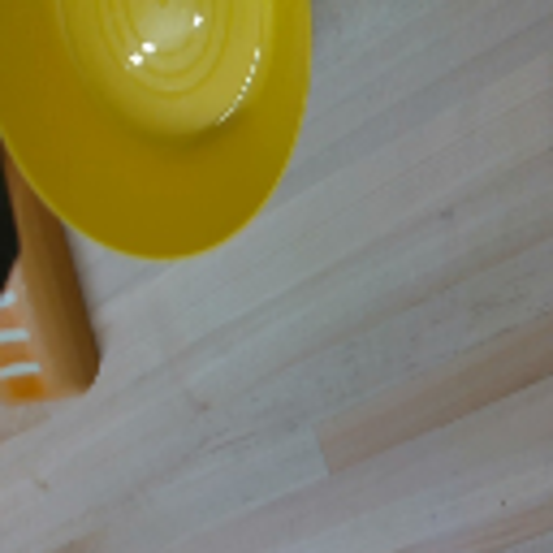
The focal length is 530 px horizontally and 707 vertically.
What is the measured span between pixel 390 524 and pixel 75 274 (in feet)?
0.718

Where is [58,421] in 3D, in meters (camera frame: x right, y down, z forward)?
(-0.125, 0.063, 0.308)

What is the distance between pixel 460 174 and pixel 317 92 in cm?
7.4

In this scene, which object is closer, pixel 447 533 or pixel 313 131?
pixel 313 131

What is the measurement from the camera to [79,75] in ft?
0.742

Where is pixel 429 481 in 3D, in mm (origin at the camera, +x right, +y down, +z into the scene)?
(92, 93, 322)

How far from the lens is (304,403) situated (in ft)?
0.993

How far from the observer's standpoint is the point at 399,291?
0.901 ft

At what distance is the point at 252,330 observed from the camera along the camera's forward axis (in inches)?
11.18

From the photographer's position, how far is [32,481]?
0.325 metres

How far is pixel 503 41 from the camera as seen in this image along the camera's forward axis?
8.88 inches

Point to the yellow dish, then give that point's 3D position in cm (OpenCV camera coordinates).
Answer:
(157, 110), at (-5.2, -5.4, 23.5)

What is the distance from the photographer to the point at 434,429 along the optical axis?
0.308 metres

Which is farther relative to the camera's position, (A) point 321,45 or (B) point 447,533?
(B) point 447,533

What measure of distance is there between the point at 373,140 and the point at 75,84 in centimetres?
13.1

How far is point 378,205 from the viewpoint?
0.256 m

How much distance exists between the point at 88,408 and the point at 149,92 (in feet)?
0.476
